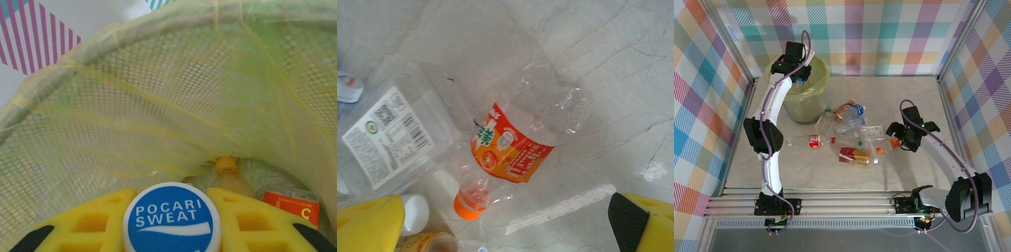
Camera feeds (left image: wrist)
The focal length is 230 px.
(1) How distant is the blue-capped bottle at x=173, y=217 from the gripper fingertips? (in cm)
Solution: 2.8
